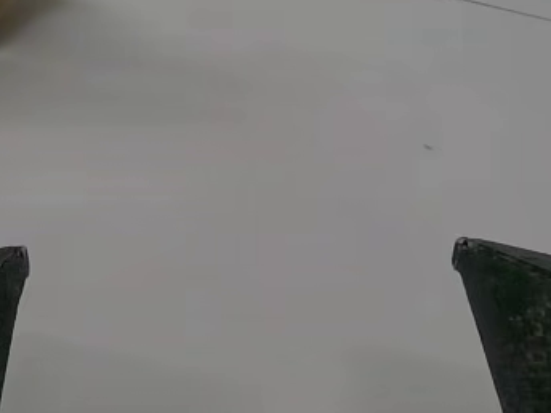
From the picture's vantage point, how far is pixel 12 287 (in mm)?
93

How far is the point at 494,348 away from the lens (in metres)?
0.097

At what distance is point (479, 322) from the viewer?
0.102m

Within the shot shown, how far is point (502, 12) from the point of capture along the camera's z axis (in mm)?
305

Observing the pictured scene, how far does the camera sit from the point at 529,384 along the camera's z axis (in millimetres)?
87

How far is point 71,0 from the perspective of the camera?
0.237m

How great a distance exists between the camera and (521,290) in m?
0.090
